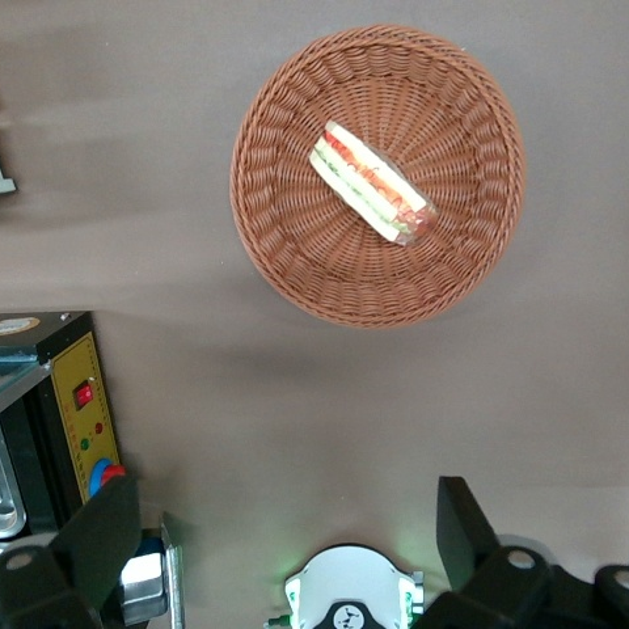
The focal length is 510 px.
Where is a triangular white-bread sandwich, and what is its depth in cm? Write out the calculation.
Pixel: (366, 180)
Edge pixels: (349, 205), (389, 164)
Apparent size = sqrt((389 - 349)^2 + (205 - 164)^2) = 57 px
Physical size ≈ 5.3 cm
Depth = focal length * physical size / apparent size = 510 * 5.3 / 57 = 47.4 cm
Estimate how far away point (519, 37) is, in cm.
51.2
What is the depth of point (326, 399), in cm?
65.5
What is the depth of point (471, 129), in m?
0.523
